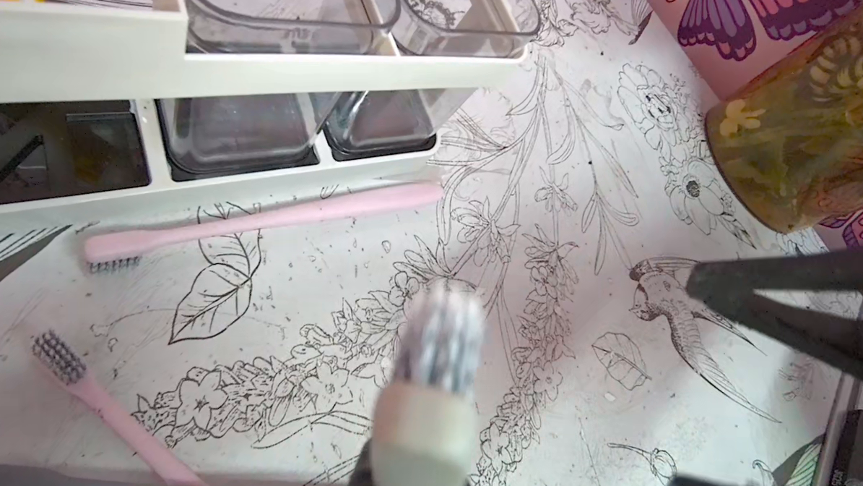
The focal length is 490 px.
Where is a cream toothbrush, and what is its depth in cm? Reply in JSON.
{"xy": [424, 448], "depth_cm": 6.7}
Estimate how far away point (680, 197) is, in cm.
42.8
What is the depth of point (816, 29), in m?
0.511
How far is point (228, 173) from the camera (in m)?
0.224
